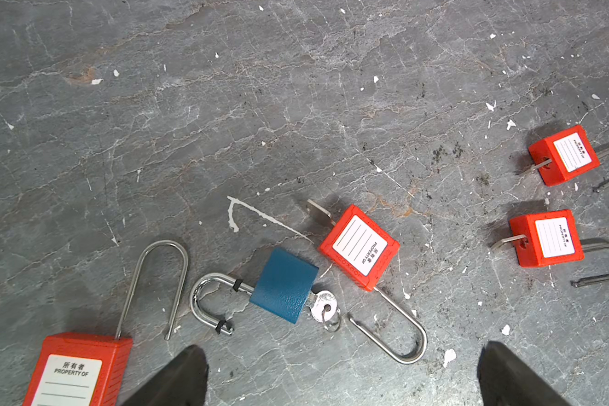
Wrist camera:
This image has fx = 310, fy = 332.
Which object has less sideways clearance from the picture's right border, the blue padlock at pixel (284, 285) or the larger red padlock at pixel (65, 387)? The blue padlock.
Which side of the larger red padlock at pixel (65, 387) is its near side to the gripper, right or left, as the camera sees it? Right.
